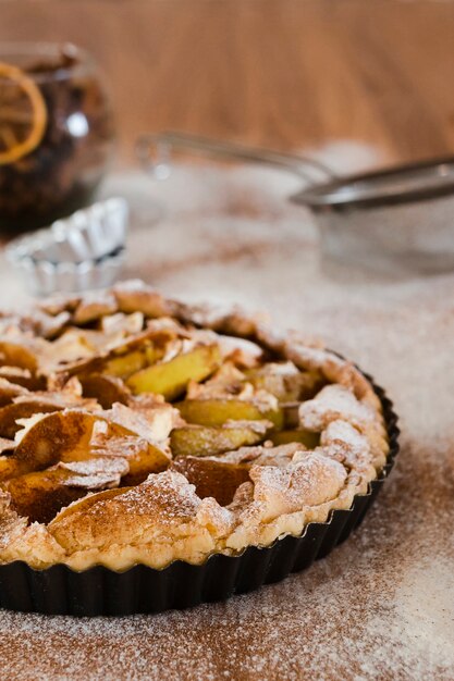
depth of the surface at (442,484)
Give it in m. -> 0.710 m
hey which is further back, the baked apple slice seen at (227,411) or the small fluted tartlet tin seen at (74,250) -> the small fluted tartlet tin
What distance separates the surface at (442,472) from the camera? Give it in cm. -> 72.0 cm
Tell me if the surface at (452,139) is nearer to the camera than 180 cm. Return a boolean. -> true
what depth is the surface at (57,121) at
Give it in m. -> 0.952 m
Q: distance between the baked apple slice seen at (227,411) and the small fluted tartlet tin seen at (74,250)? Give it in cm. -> 30.2 cm
